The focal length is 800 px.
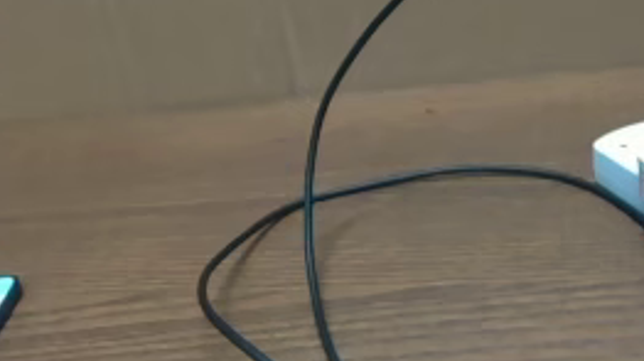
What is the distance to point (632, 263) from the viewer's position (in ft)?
1.29

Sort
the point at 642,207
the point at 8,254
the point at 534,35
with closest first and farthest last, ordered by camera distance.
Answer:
the point at 642,207 < the point at 8,254 < the point at 534,35

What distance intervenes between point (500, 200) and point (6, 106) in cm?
46.8

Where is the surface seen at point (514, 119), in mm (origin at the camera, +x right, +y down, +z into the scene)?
(133, -43, 549)

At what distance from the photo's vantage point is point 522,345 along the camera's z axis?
1.187ft

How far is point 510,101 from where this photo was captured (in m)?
0.57

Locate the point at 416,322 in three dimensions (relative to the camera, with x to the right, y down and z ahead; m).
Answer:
(0.045, 0.067, 0.386)

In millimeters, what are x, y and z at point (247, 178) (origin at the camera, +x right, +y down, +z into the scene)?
(-51, -2, 544)

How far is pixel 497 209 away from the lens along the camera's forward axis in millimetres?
457

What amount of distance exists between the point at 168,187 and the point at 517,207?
0.24 metres

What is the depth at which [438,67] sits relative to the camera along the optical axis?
619 mm

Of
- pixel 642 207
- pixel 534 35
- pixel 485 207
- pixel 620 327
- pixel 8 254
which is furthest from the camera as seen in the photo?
pixel 534 35

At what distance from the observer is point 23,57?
68.7cm

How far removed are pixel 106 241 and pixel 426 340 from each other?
228 millimetres

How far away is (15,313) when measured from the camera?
0.46 meters

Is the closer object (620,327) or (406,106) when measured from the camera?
(620,327)

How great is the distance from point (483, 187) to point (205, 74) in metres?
0.28

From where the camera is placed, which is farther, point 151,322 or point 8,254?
point 8,254

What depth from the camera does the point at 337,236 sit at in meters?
0.46

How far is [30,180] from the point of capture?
603 millimetres

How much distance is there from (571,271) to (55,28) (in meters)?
0.47

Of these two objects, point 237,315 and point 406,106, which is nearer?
point 237,315

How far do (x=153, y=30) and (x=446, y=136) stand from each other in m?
0.26
